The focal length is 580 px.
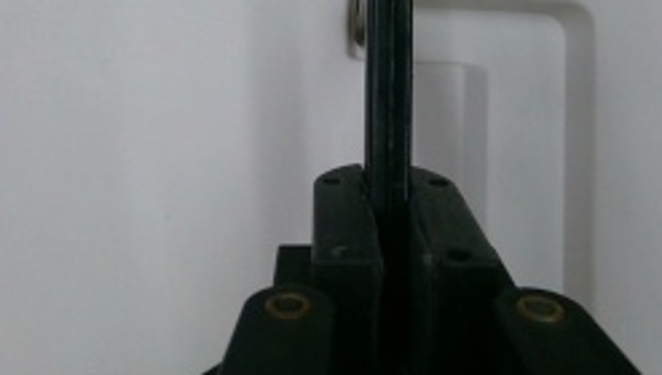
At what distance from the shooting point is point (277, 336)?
66 millimetres

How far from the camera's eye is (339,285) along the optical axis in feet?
0.247

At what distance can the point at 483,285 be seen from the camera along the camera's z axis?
0.074 meters

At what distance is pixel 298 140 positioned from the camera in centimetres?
14.4

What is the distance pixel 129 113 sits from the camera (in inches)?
5.64

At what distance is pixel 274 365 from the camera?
6.1 centimetres
